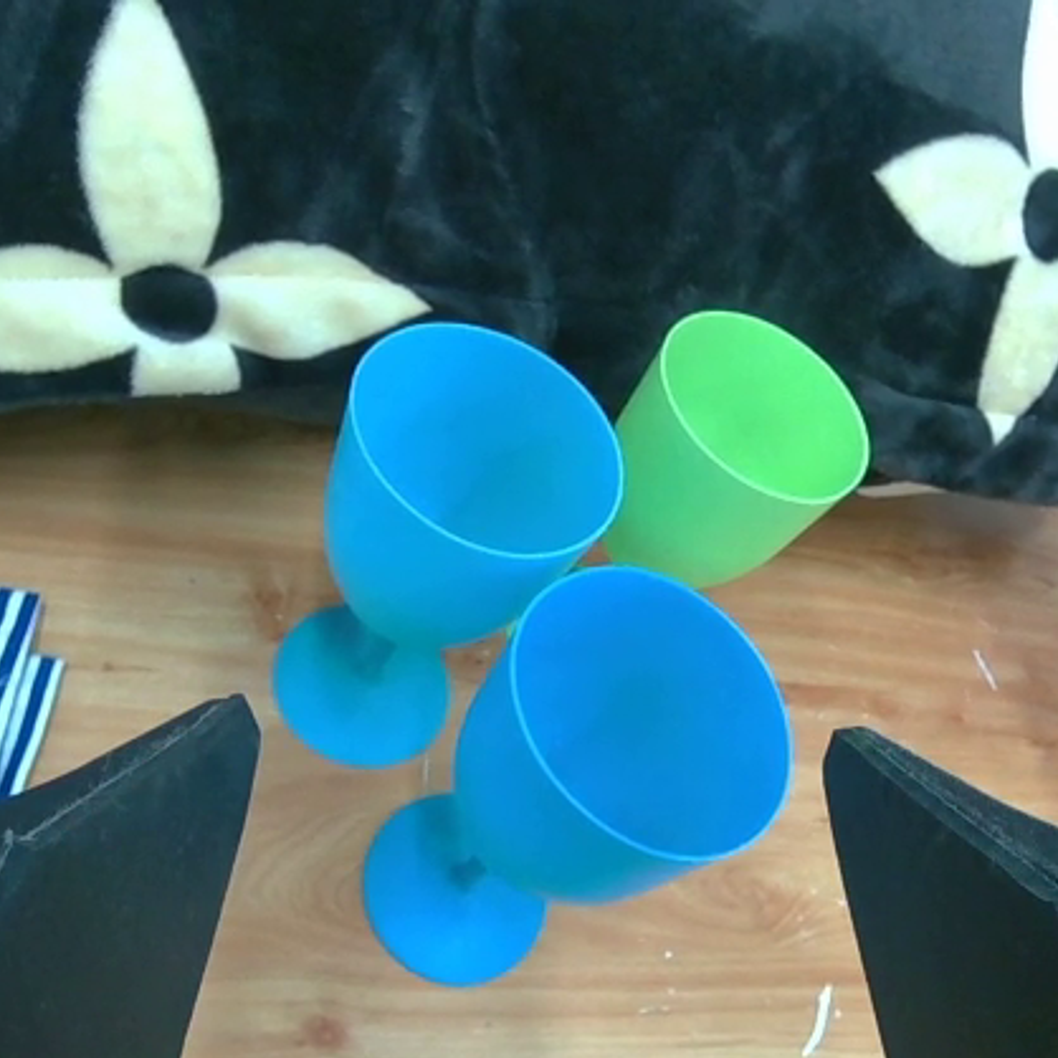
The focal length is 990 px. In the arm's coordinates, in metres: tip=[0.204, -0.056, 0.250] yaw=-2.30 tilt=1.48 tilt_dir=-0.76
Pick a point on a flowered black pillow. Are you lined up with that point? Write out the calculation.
Flowered black pillow: pixel (39, 201)
Spot straight below the gripper: (282, 1038)
Error right in the picture: about -0.133 m
Error up in the picture: about 0.203 m
Picture right, in the arm's axes = (cos(yaw), sin(yaw)) = (cos(-2.30), sin(-2.30)) = (-0.666, -0.746)
Picture up, in the arm's axes = (-sin(yaw), cos(yaw)) = (0.746, -0.666)
Move = error right * picture right + error up * picture up = -0.133 * (-0.666, -0.746) + 0.203 * (0.746, -0.666) = (0.240, -0.036) m
Goal = tip + move = (0.204, -0.056) + (0.240, -0.036) = (0.444, -0.092) m
Length of the move = sqrt(0.240^2 + (-0.036)^2) = 0.243 m
Lined up (within 0.02 m)? 0.243 >= 0.02, so no
